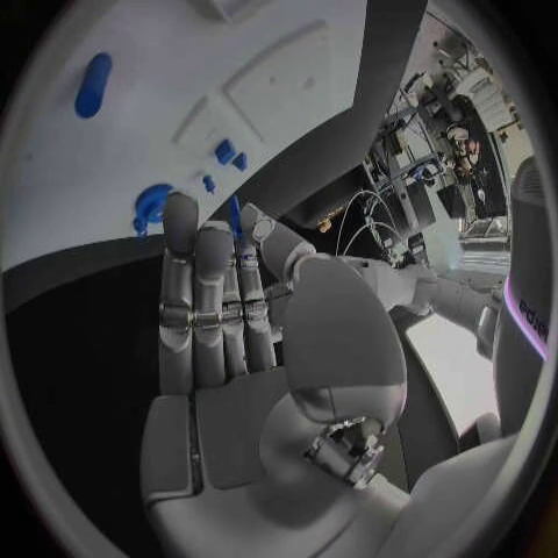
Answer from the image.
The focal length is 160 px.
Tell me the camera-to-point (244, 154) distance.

19.6 cm

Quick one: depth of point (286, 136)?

21.5 cm

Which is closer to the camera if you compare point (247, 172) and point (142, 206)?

point (142, 206)

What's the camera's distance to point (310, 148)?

28.8 cm

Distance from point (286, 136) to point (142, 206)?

22.9 cm

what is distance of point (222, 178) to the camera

23.2 cm

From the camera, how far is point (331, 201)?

127.5 cm

